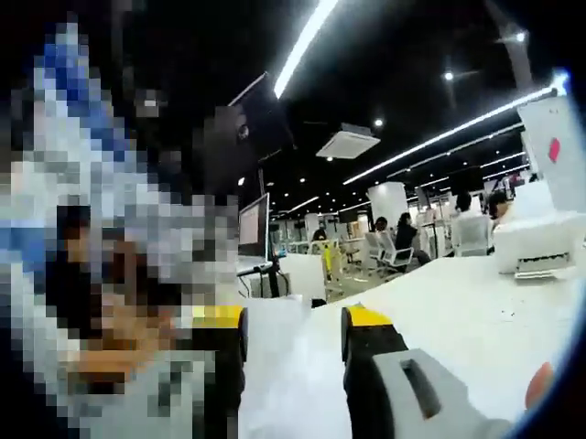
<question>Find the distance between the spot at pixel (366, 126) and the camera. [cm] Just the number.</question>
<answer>304.8</answer>
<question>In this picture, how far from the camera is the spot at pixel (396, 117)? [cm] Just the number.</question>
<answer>273.3</answer>
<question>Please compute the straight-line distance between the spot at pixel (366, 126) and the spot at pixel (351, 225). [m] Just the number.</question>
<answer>2.814</answer>
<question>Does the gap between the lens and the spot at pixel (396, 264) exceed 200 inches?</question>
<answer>no</answer>
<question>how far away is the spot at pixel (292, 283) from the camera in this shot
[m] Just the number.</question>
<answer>1.982</answer>
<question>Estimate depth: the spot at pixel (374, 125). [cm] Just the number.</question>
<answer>302.3</answer>
